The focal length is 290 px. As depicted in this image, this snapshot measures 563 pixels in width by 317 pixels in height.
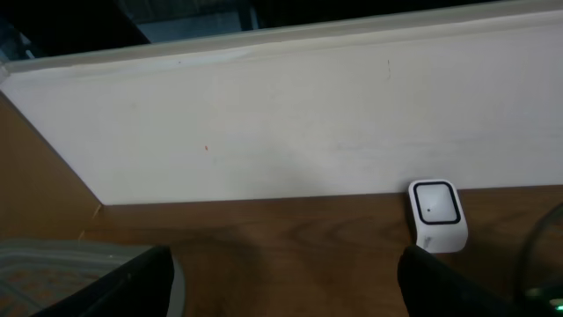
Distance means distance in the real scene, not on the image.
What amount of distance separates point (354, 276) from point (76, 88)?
0.627 metres

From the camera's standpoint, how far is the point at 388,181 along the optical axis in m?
0.648

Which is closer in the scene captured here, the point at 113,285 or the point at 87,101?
the point at 113,285

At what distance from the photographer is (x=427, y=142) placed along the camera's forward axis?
1.863 ft

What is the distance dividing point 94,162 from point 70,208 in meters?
0.123

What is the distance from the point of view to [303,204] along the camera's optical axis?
0.678 m

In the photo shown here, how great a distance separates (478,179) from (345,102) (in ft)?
1.212

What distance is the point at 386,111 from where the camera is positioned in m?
0.526

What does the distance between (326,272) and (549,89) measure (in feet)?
1.649

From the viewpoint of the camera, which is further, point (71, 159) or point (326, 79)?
point (71, 159)

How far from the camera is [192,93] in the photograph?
52.2 cm

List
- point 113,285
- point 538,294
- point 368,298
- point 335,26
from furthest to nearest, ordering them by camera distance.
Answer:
1. point 368,298
2. point 335,26
3. point 538,294
4. point 113,285

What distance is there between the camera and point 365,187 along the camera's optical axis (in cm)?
66.6

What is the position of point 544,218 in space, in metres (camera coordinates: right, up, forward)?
(0.523, -0.120, 0.568)

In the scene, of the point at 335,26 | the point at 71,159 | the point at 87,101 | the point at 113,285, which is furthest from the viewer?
the point at 71,159

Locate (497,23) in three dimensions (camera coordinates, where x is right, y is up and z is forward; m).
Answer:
(0.319, 0.202, 0.422)

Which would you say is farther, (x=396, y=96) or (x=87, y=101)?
(x=87, y=101)

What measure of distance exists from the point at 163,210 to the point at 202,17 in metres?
0.473

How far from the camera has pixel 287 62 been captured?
0.474 metres

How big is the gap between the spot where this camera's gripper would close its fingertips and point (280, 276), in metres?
0.501

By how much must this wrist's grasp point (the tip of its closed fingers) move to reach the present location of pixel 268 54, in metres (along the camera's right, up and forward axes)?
(-0.024, 0.206, 0.374)

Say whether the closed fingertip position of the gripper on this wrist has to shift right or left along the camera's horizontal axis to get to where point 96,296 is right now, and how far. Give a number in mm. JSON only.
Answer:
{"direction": "left", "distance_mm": 40}

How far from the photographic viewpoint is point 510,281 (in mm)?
493

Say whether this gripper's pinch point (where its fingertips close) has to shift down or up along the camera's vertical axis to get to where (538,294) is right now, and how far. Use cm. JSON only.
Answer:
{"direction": "down", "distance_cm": 10.0}

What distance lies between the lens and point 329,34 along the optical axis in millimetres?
454

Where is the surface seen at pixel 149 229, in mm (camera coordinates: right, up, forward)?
(-321, -169, 682)

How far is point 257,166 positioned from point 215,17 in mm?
306
